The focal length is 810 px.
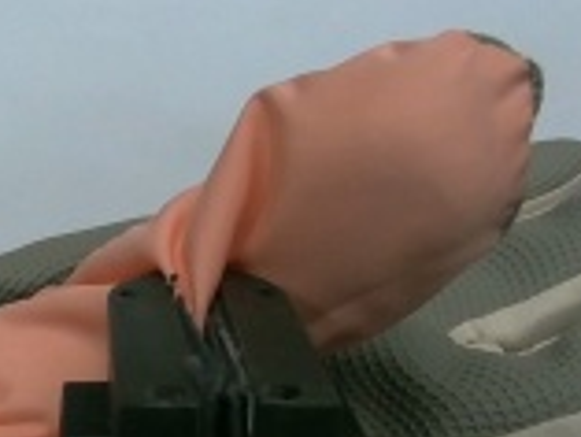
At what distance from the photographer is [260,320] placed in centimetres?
9.5

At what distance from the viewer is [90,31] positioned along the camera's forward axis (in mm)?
292

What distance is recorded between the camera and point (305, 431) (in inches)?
3.03

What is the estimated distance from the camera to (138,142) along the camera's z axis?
0.870ft

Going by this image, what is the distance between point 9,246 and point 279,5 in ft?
0.448

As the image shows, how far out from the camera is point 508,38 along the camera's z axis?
306 millimetres

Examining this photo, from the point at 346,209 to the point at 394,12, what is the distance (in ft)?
0.683

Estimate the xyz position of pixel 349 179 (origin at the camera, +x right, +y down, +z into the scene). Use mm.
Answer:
(7, -5, 113)

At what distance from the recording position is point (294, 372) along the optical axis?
83 millimetres

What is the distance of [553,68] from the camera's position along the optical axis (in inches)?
11.82

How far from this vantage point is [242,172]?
0.383 feet

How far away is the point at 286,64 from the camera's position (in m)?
0.290

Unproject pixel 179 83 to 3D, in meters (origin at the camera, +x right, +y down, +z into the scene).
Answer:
(-0.039, -0.046, 0.281)

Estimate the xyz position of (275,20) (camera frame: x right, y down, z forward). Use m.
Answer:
(-0.007, -0.071, 0.303)
